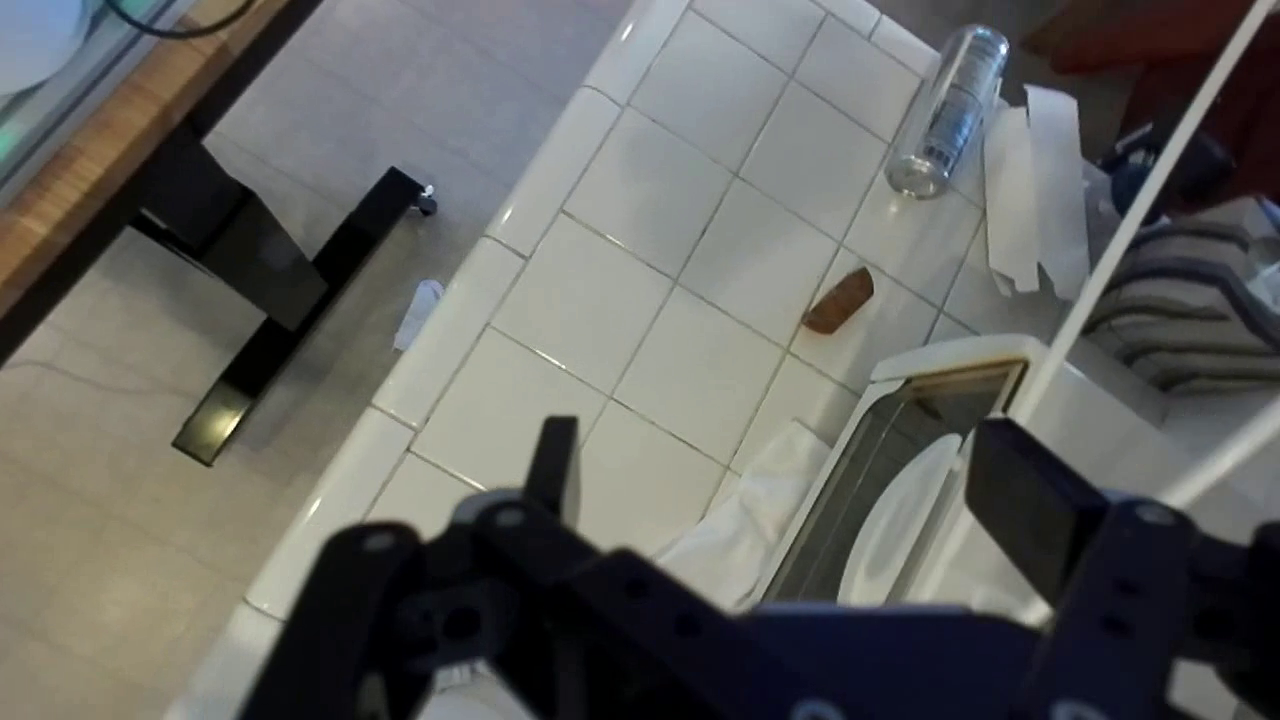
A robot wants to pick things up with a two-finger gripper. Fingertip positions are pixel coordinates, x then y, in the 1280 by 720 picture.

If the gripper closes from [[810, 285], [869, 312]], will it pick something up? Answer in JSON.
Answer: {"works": true}

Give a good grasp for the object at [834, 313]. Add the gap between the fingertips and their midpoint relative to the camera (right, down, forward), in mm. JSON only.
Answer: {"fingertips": [[818, 282], [855, 322]], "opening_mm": 48, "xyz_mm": [168, -50, 631]}

